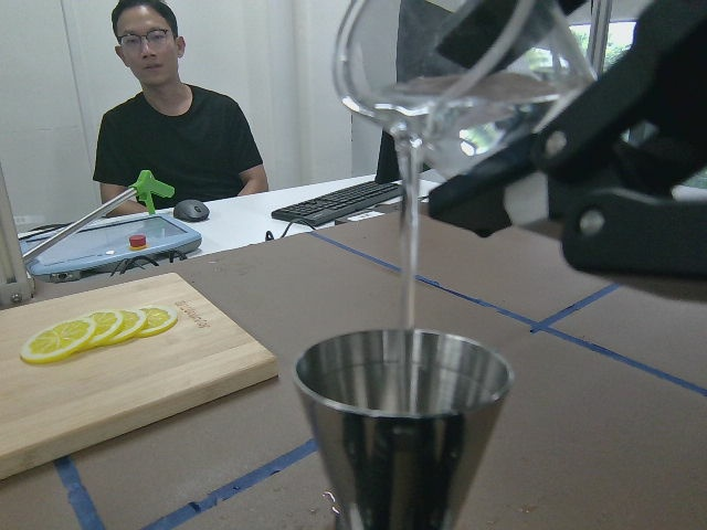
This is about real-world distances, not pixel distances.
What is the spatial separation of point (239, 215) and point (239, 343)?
0.88 meters

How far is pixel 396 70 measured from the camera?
12.1 cm

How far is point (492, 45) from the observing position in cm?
11.8

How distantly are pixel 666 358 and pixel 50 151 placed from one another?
243.2cm

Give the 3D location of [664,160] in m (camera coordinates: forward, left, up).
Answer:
(0.102, -0.062, 0.021)

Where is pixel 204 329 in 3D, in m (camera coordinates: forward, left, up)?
(0.455, 0.132, -0.055)

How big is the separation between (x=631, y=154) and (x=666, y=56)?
19mm

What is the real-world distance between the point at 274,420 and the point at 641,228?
0.32m

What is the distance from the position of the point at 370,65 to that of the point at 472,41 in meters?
0.02

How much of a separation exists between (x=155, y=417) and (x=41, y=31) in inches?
90.67

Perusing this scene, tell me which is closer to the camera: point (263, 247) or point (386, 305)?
point (386, 305)

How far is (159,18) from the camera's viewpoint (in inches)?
58.15

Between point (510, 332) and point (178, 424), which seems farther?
point (510, 332)

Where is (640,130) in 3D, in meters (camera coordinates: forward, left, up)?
(0.099, -0.055, 0.026)

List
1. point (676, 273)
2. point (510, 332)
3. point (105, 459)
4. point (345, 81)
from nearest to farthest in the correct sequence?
point (676, 273)
point (345, 81)
point (105, 459)
point (510, 332)

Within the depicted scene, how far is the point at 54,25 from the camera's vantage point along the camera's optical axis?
2087mm

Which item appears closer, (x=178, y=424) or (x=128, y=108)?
(x=178, y=424)

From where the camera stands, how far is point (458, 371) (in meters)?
0.15

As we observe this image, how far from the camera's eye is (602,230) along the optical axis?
8.9 centimetres

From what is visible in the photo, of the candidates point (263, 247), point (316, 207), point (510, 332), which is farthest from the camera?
point (316, 207)

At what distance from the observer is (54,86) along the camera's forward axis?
214.6cm

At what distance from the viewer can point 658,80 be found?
0.09 meters

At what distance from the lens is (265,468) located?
0.32 meters
